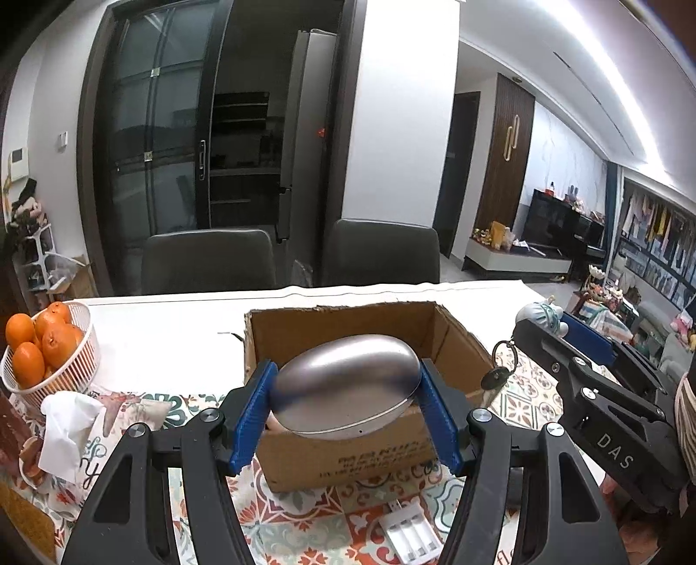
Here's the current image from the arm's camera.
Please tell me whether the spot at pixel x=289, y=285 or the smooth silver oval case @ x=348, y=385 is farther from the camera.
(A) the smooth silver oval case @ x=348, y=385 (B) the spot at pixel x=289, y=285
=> (B)
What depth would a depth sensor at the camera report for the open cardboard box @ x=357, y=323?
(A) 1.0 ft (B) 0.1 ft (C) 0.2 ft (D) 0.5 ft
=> (A)
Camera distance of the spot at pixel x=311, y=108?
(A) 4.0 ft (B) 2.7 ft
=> (A)
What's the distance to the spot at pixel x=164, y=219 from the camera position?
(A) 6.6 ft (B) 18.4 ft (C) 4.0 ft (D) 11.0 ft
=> (C)
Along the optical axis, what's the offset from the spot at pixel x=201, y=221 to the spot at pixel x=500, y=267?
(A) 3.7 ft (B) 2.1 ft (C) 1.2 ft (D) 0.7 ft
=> (A)
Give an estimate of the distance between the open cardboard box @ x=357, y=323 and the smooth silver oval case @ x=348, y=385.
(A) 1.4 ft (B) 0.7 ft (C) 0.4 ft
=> (B)
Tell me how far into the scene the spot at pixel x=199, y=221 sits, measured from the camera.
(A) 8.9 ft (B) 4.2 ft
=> (B)
